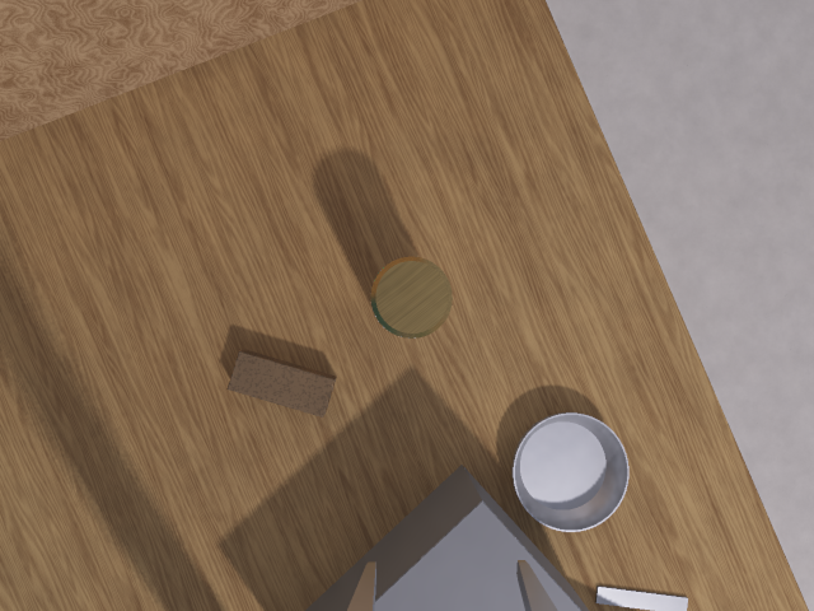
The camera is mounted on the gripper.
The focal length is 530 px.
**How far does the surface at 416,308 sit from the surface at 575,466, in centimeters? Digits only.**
26.3

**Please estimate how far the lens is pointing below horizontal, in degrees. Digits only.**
87

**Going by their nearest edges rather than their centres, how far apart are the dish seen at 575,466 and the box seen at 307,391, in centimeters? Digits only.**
19.1

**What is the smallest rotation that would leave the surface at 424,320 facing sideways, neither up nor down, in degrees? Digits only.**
90

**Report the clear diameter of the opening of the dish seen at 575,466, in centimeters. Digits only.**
11.3

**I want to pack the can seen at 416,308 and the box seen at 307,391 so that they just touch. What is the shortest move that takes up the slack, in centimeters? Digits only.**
6.9

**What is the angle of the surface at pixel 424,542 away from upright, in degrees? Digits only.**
0

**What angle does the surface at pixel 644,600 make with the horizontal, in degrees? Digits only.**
1

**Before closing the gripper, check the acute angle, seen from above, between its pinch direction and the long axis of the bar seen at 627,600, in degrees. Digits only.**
9

